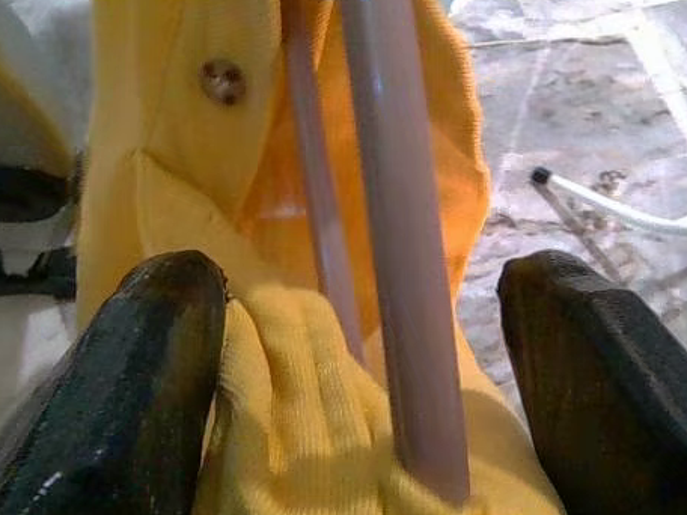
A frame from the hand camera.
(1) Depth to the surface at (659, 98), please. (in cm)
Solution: ~121.2 cm
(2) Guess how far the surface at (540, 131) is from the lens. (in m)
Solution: ~1.090 m
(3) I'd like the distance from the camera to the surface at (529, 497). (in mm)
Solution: ~68 mm
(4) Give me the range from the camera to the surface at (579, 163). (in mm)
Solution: ~1094 mm
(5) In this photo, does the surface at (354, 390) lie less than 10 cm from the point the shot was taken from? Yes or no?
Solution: yes
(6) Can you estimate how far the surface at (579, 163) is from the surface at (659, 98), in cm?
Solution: ~28.3 cm
